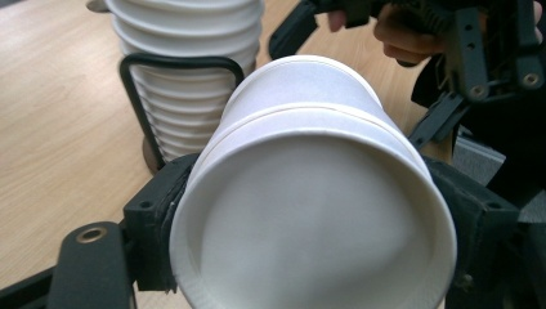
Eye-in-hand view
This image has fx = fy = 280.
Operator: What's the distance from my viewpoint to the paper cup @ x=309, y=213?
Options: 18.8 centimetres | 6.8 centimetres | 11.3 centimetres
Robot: 6.8 centimetres
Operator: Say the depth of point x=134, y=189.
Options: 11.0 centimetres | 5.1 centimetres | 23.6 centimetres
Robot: 23.6 centimetres
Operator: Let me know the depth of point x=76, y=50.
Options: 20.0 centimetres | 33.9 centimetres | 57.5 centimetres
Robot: 33.9 centimetres
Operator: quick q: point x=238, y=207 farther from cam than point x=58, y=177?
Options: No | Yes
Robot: No
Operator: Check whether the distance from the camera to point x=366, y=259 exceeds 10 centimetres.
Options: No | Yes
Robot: No
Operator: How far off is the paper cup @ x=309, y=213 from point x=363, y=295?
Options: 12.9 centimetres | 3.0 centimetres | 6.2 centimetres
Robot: 3.0 centimetres
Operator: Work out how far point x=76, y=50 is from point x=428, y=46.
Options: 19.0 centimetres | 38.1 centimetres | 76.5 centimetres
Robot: 38.1 centimetres
